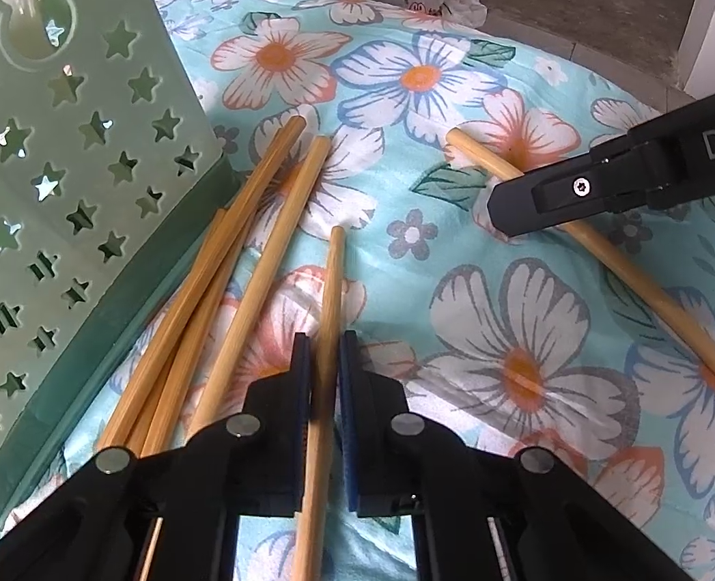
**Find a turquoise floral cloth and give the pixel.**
527,354

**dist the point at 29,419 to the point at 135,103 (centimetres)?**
10.9

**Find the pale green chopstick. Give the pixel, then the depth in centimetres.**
Not visible.

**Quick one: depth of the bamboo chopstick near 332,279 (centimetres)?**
13.1

